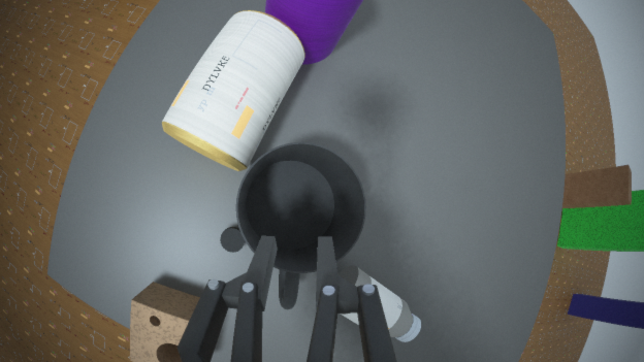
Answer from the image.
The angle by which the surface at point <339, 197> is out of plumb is 4 deg.
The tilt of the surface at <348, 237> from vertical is 1 deg.
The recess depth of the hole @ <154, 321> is 1.0 cm.
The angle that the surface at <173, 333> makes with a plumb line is 90 deg.
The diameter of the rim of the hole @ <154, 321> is 0.9 cm.
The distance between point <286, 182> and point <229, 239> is 6.9 cm.
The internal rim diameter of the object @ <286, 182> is 8.2 cm.
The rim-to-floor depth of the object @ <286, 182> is 6.3 cm.
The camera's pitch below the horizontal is 76 deg.
